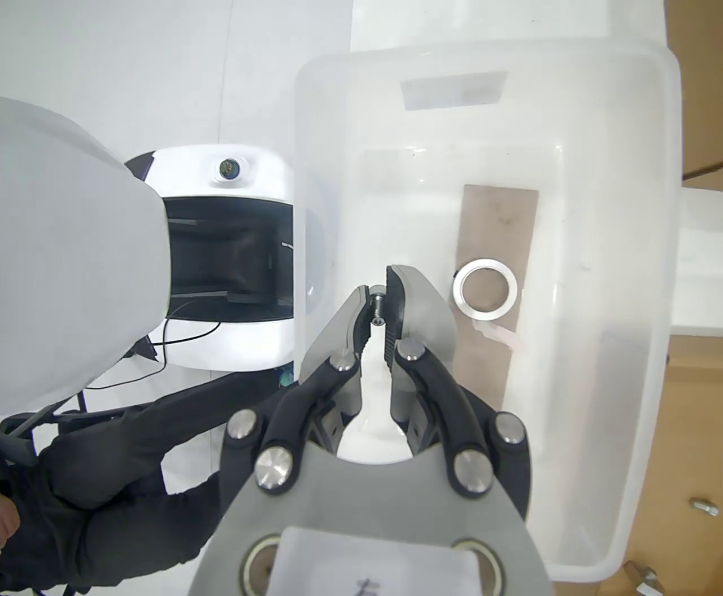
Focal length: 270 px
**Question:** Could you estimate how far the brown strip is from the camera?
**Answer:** 22.3 cm

